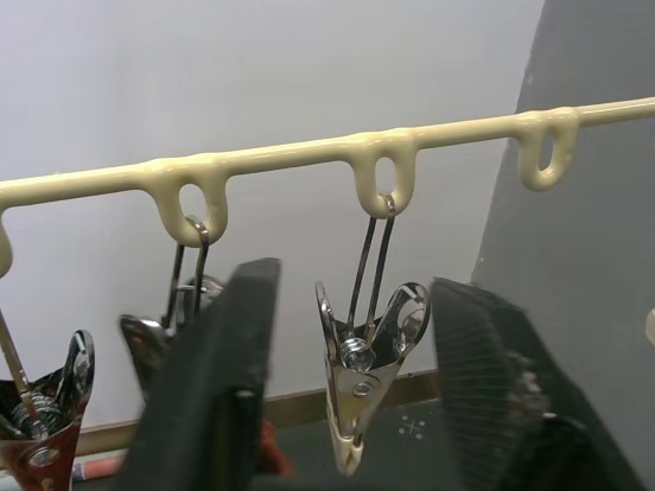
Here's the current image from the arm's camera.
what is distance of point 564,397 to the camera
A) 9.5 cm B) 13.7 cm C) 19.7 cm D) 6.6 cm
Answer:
D) 6.6 cm
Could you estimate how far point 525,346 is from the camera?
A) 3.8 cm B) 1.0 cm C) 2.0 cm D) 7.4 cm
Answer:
D) 7.4 cm
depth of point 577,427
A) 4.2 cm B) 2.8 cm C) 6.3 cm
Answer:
C) 6.3 cm
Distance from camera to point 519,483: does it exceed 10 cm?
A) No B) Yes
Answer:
A) No
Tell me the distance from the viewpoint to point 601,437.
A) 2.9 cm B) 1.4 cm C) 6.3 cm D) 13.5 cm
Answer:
C) 6.3 cm
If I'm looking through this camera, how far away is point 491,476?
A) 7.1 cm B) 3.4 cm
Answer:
A) 7.1 cm
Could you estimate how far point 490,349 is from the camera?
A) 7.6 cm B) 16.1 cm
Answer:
A) 7.6 cm
